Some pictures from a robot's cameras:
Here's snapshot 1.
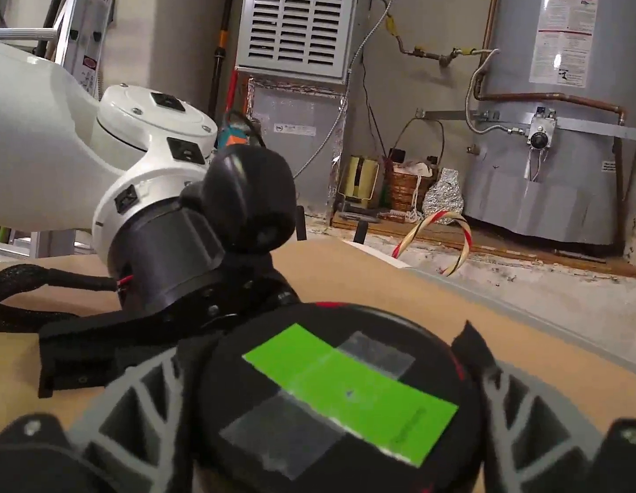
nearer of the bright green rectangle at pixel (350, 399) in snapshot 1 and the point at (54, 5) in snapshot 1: The bright green rectangle at pixel (350, 399) in snapshot 1.
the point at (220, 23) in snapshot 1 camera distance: 178 cm.
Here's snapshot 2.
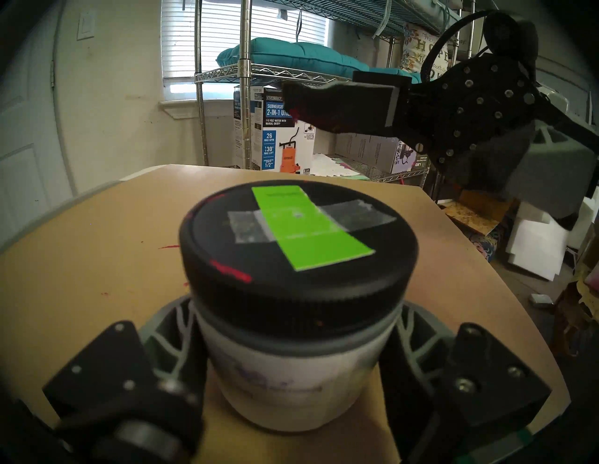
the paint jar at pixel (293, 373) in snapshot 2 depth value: 6 cm.
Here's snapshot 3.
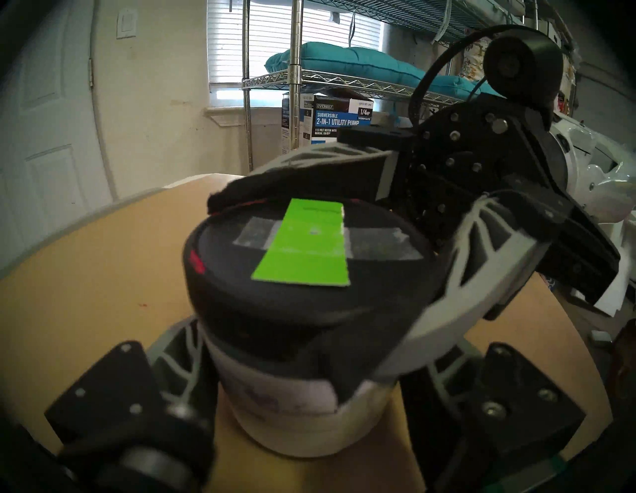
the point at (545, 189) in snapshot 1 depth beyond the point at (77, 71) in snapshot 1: 34 cm.
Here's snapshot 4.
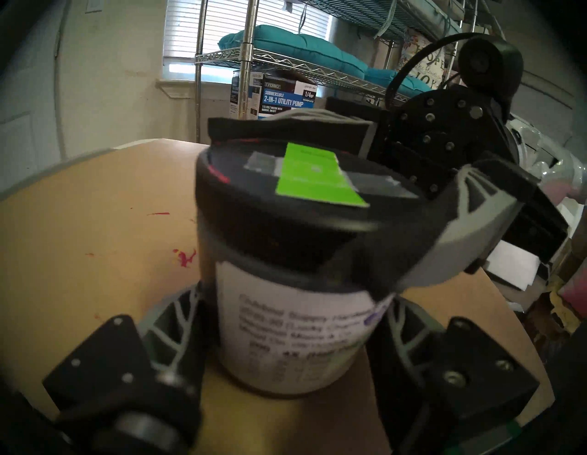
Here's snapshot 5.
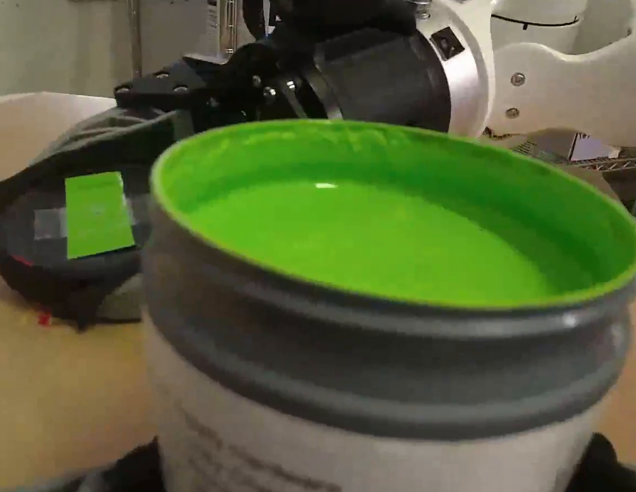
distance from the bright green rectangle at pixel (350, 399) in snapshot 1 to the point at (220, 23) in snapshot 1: 201 cm.
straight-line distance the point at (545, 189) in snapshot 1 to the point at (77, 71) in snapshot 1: 147 cm.
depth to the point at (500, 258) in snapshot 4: 146 cm.
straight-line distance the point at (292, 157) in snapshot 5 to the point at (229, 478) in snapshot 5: 6 cm.
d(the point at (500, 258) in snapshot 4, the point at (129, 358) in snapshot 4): 217 cm.
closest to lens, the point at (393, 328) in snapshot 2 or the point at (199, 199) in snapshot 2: The point at (393, 328) in snapshot 2.
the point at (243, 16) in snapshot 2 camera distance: 43 cm.
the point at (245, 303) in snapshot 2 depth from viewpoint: 5 cm.
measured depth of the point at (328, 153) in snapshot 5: 11 cm.
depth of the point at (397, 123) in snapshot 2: 14 cm.
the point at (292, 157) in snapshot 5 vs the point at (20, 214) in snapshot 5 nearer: The point at (292, 157) in snapshot 5.
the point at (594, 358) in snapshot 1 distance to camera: 31 cm.
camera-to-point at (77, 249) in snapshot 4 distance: 12 cm.
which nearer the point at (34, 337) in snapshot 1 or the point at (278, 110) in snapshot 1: The point at (34, 337) in snapshot 1.
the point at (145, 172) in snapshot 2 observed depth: 35 cm.
